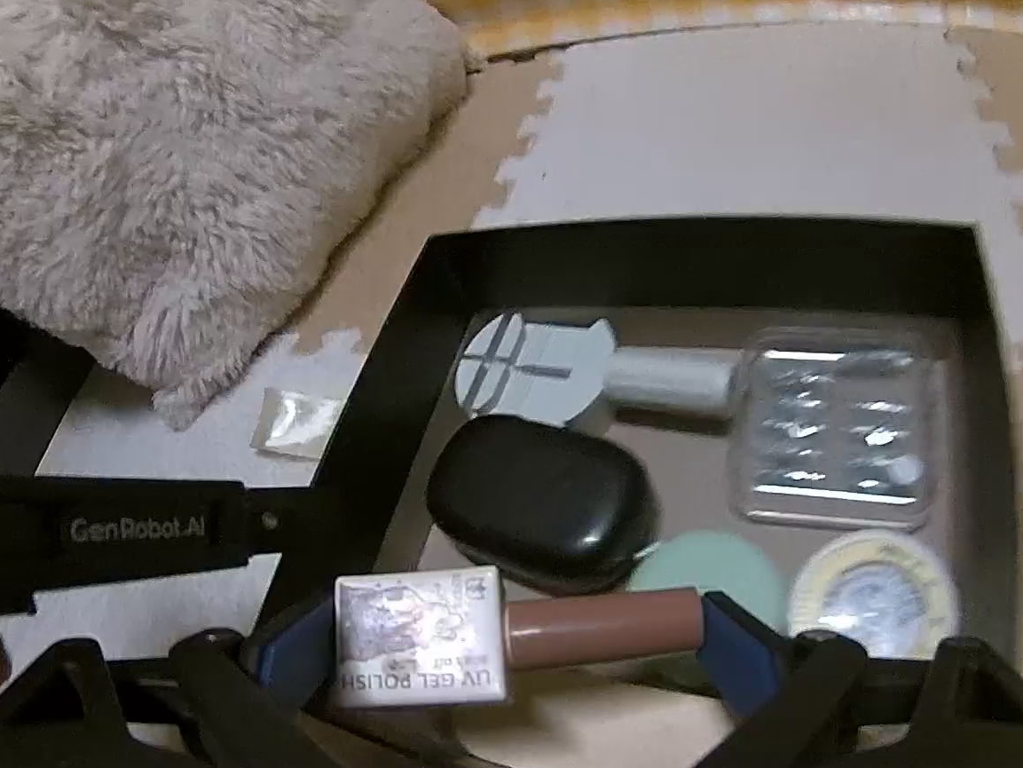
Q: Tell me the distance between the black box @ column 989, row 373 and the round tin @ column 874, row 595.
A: 72 mm
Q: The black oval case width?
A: 54 mm
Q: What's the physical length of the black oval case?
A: 80 mm
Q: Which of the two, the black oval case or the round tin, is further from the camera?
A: the black oval case
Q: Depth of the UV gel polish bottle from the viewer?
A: 126 mm
